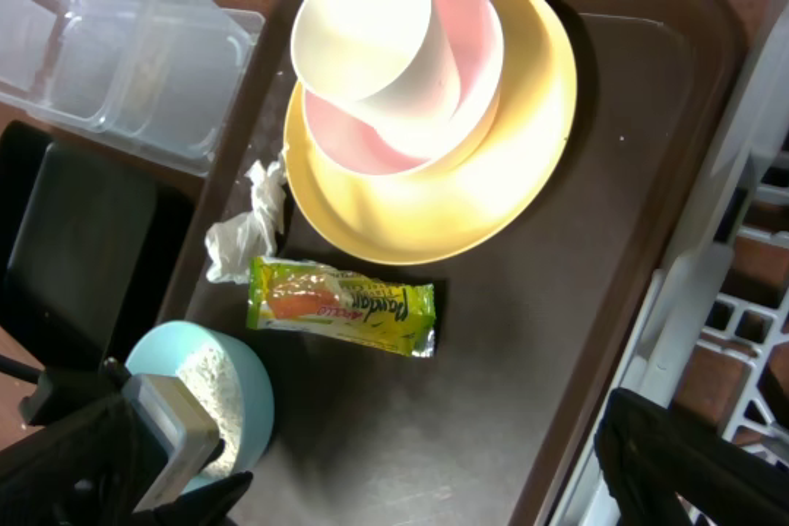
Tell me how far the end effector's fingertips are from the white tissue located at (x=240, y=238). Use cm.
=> 24.9cm, roughly.
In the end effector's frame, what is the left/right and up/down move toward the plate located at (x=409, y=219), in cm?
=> In the gripper's own frame, pointing the fingers straight at the plate located at (x=409, y=219) calls for a shift of 3.1cm to the right and 2.8cm down.
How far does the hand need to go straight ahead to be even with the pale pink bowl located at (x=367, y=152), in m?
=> Around 0.221m forward.
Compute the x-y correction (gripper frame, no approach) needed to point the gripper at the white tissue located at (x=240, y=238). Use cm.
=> It's 8.2cm to the left and 5.0cm down in the gripper's frame.
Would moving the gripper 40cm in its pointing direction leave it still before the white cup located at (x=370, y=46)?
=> No
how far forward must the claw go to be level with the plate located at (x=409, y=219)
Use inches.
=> Roughly 8.1in ahead of the tips.
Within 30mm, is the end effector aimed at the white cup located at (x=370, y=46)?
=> No
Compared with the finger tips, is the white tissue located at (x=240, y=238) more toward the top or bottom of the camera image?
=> The white tissue located at (x=240, y=238) is closer to the top edge than the finger tips.
